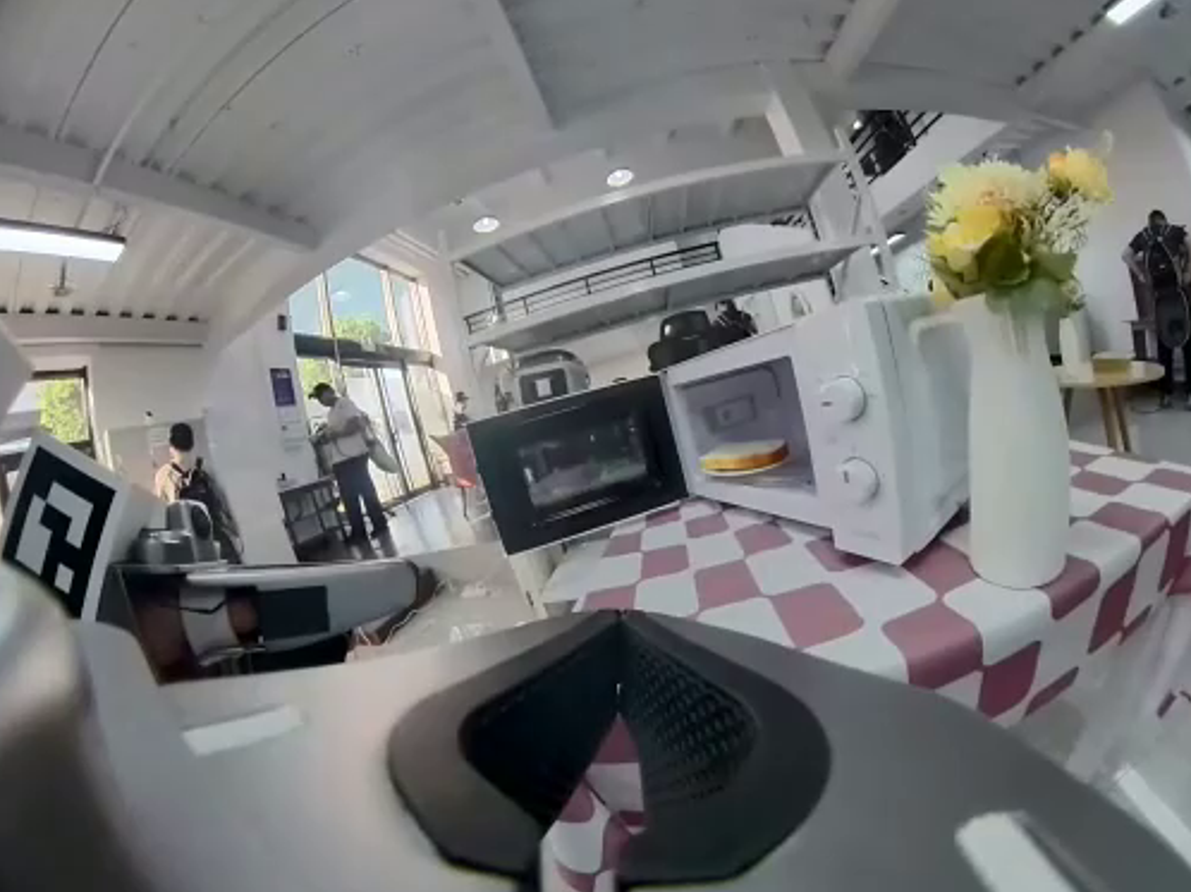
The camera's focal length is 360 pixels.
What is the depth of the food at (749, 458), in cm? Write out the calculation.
Actual span ≈ 13.5 cm
Edges: (701, 462), (787, 455)
Apparent span = √((787 − 701)² + (462 − 455)²) = 86 px
Depth = focal length × actual span / apparent span = 360 × 13.5 / 86 = 56.5 cm
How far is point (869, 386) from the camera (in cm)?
25.8
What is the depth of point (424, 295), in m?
5.853
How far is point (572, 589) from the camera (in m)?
1.676
